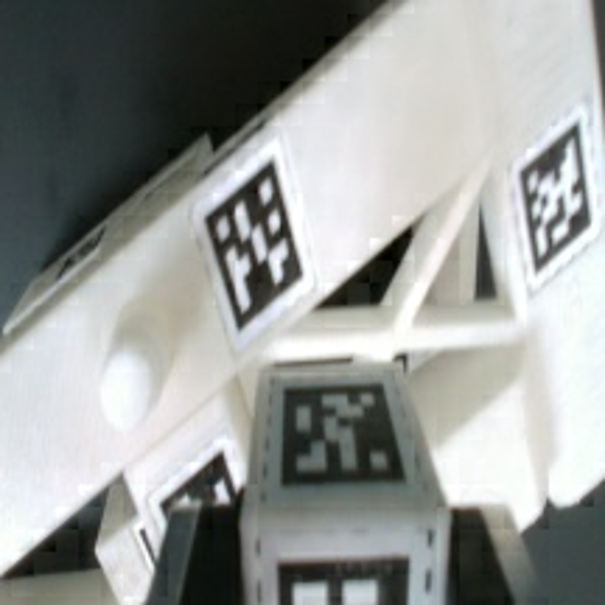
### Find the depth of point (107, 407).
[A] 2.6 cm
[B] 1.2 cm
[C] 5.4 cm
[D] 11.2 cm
D

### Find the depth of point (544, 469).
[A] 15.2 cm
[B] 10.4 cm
A

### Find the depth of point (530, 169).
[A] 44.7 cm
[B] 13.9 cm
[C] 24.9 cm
B

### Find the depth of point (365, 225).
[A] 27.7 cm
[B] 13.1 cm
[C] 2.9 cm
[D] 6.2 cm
B

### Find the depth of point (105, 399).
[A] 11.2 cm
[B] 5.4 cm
A

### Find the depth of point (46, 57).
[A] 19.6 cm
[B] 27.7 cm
A

